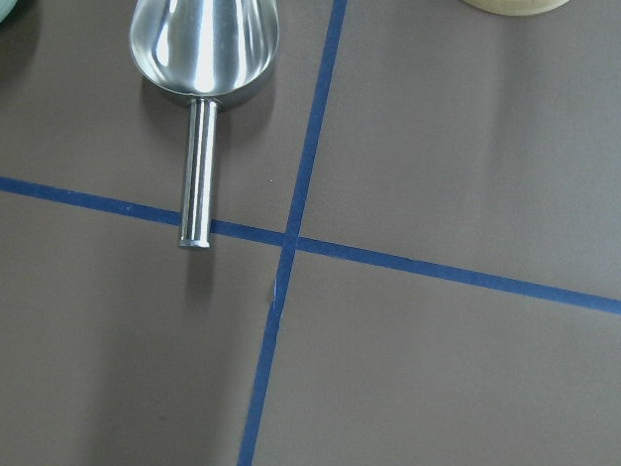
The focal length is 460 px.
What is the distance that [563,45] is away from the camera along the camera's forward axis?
352 mm

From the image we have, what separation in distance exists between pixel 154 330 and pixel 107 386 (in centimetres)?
4.9

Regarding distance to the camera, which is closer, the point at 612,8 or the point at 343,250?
the point at 343,250

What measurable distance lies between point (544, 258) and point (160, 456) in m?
0.31

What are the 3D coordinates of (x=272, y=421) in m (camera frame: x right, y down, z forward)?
(-0.026, 0.132, 0.322)

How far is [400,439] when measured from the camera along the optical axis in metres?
0.32

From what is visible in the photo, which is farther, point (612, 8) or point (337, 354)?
point (612, 8)

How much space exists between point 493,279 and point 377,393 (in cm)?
11.8

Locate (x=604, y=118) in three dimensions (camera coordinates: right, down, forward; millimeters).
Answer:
(226, -88, 348)

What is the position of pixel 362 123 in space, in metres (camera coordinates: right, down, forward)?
(0.038, -0.081, 0.340)

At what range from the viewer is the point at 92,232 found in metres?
0.33

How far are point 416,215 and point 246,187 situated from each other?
0.415ft

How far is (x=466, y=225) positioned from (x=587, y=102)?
0.14 m

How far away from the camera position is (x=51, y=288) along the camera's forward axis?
12.68 inches

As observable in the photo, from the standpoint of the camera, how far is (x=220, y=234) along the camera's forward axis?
1.083 feet

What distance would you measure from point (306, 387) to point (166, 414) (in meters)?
0.10

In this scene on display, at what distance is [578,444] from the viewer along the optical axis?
0.33 metres

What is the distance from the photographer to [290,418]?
12.68 inches

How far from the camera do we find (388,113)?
0.34m

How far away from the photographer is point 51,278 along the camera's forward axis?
1.058 feet
